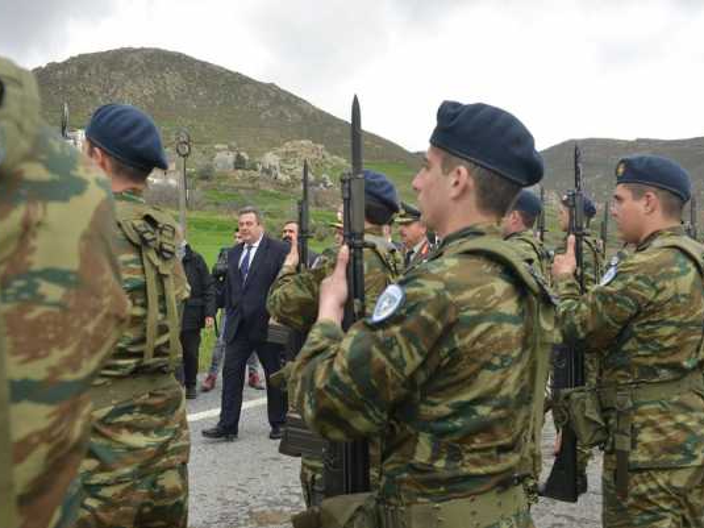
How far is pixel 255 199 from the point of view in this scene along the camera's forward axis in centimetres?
5437

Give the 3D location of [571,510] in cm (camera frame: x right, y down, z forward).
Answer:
(144, 161, 466)

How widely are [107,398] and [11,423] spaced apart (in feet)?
5.10

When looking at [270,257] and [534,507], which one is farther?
[270,257]

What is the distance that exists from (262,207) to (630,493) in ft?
149

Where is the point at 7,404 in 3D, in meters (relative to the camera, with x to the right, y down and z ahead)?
(-0.43, 0.18, 0.88)

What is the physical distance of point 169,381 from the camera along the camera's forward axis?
259 centimetres

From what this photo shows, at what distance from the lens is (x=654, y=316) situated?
9.73 feet

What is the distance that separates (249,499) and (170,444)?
230 cm

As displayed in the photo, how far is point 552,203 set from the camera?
57671 millimetres

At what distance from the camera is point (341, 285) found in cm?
199

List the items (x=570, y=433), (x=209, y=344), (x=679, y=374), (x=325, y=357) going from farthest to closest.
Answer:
(x=209, y=344)
(x=570, y=433)
(x=679, y=374)
(x=325, y=357)

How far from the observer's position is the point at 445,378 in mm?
1773

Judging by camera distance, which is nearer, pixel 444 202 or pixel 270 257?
pixel 444 202

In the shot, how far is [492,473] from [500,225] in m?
0.69

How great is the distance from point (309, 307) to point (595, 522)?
2.46 meters

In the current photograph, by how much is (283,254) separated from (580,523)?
11.6 feet

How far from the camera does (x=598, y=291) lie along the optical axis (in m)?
3.05

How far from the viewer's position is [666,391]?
9.82ft

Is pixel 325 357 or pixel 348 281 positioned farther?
pixel 348 281

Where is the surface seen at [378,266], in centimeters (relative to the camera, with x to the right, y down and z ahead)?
(12, 1, 333)

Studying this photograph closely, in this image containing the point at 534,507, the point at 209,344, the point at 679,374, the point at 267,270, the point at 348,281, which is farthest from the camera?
the point at 209,344

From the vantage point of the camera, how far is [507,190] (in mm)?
2021
